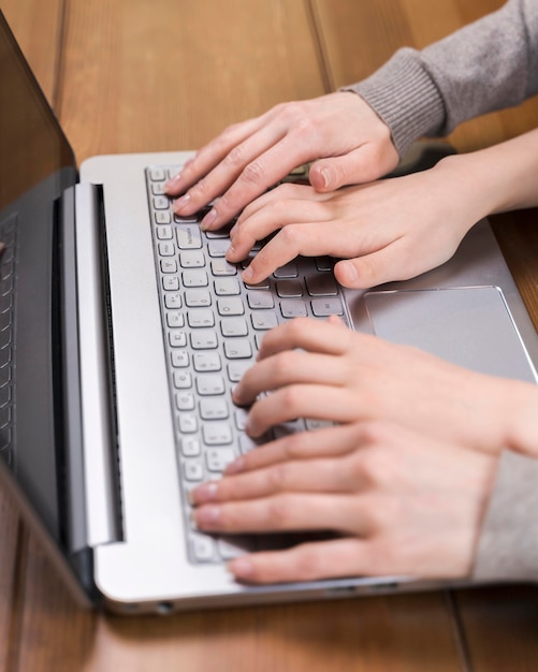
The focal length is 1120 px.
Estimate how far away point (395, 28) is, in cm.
120.3
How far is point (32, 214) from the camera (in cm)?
94.0
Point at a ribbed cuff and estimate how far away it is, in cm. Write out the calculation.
Location: (404, 99)
Edges: (386, 63), (423, 134)
Size in the image = sqrt((423 - 386)^2 + (134 - 63)^2) = 80 px
Actual size: about 7.5 cm
Distance from the camera = focal length * actual size / size in the image = 1120 * 7.5 / 80 = 105.0 cm
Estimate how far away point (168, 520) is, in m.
0.80
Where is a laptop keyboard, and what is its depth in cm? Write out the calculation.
Location: (220, 340)
Edges: (178, 166), (220, 559)
Size in the image = sqrt((220 - 178)^2 + (559 - 166)^2) = 395 px
Actual size: about 32.4 cm
Distance from the camera = focal length * actual size / size in the image = 1120 * 32.4 / 395 = 91.9 cm
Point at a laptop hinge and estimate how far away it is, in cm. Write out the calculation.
Location: (87, 377)
Edges: (81, 187), (93, 544)
Size in the image = sqrt((93 - 81)^2 + (544 - 187)^2) = 357 px
Actual size: about 27.7 cm
Distance from the camera = focal length * actual size / size in the image = 1120 * 27.7 / 357 = 86.9 cm
